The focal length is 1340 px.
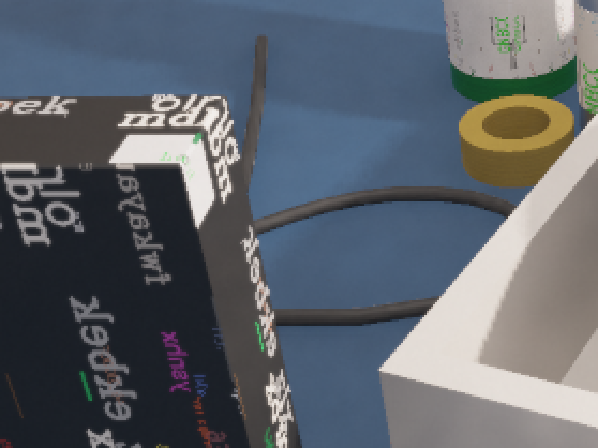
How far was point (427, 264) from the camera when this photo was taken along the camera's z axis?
0.56 m

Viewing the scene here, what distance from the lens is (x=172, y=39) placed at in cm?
79.7

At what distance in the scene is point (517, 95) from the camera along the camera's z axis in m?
0.67

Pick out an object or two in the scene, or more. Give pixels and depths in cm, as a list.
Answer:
- box [91,359]: 35.8 cm

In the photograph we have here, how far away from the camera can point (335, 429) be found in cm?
48.5

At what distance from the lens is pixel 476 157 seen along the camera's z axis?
0.61 metres

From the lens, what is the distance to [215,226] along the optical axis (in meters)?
0.34

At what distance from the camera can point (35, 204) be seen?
334mm
